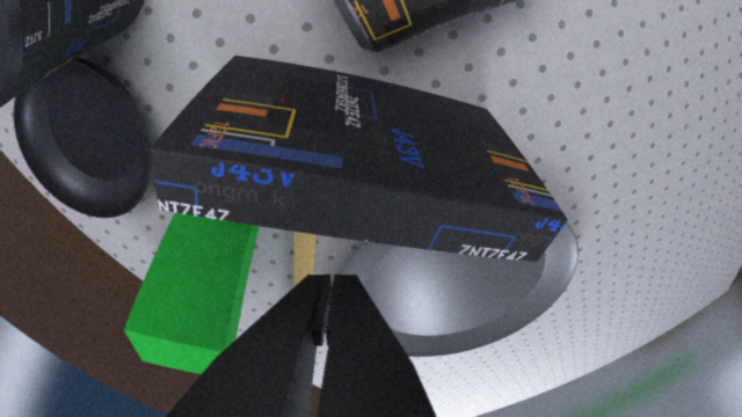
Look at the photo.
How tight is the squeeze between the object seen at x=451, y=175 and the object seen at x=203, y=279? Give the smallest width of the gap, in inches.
2.3 inches

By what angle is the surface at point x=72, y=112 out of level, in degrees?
0 deg

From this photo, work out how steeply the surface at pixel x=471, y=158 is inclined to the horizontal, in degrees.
90 deg

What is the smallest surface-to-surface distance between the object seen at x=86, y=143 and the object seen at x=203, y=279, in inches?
1.2 inches

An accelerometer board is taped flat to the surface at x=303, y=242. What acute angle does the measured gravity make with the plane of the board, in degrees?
90 deg

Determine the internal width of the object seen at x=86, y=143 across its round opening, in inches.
5.1 inches

